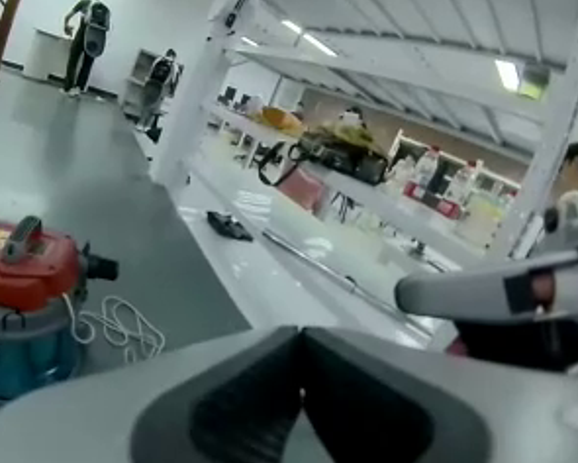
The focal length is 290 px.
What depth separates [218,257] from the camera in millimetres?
1856

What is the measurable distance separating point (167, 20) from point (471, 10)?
17.550ft

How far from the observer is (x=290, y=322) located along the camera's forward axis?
1589mm

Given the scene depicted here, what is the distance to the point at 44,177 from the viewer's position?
1.486 metres

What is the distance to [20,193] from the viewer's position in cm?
125.2

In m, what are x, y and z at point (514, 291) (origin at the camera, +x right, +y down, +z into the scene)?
(0.112, 0.034, 0.129)

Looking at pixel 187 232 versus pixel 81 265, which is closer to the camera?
pixel 81 265

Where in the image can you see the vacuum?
(18,301)

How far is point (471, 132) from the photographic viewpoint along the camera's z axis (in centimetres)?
121.3

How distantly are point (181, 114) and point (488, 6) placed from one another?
75.93 inches

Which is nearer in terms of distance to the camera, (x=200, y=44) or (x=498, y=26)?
(x=498, y=26)

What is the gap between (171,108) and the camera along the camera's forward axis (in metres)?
2.026

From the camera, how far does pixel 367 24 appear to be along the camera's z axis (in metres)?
1.468

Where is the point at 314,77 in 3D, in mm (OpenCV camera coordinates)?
(157, -941, 1654)

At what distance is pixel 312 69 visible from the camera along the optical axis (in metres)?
1.417

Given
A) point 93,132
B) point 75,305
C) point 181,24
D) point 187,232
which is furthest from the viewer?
point 181,24

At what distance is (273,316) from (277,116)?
3.969 ft

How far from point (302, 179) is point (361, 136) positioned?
2.439 m
